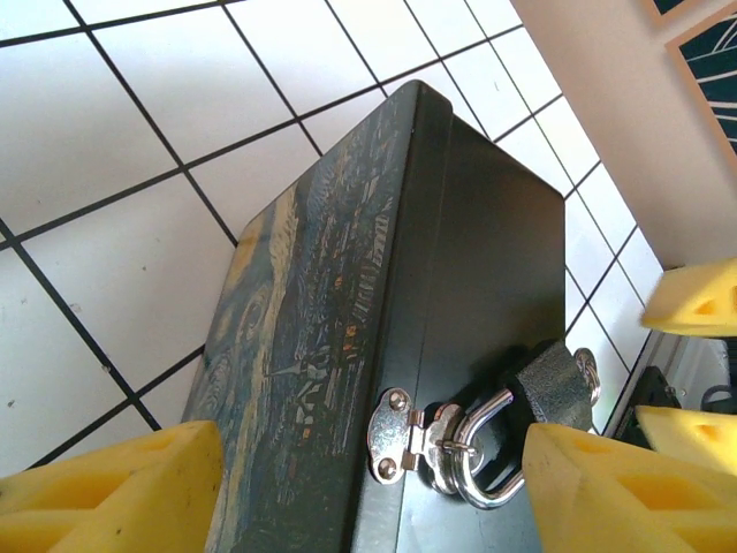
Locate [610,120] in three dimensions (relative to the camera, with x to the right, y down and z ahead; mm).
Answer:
(336, -218, 621)

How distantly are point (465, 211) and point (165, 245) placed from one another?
0.629ft

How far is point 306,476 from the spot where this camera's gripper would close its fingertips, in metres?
0.039

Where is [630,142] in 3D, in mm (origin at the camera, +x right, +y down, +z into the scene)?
(362, -188, 619)

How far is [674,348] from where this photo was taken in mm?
576

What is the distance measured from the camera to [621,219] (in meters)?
0.587

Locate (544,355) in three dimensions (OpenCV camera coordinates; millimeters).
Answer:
(56, 24, 142)

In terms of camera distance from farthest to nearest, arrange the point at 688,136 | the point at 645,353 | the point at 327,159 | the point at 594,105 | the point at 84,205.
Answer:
the point at 594,105 → the point at 688,136 → the point at 645,353 → the point at 84,205 → the point at 327,159

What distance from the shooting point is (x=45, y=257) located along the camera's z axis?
0.235m

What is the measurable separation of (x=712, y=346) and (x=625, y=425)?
0.282 metres

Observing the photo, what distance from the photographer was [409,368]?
0.123 m

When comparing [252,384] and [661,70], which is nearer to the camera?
[252,384]

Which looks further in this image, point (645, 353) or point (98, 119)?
point (645, 353)

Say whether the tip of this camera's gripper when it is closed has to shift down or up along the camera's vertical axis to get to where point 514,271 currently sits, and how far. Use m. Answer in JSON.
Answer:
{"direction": "up", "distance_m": 0.037}

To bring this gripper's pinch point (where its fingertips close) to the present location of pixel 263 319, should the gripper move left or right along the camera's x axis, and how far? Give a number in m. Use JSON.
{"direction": "left", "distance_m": 0.047}

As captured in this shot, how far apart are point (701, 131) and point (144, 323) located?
0.663m

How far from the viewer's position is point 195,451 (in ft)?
0.268

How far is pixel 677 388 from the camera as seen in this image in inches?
21.91

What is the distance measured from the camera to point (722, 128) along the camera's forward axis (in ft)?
1.813

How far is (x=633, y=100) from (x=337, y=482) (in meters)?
0.665

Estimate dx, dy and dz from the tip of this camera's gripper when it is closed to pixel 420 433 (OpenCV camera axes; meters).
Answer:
(0.013, 0.006, 0.026)

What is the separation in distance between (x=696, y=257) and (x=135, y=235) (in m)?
0.714

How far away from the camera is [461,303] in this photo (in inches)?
5.55

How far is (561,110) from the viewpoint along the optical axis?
57.2 centimetres

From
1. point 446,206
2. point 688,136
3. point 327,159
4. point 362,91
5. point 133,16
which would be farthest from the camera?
point 688,136

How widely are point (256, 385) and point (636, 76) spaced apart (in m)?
0.635
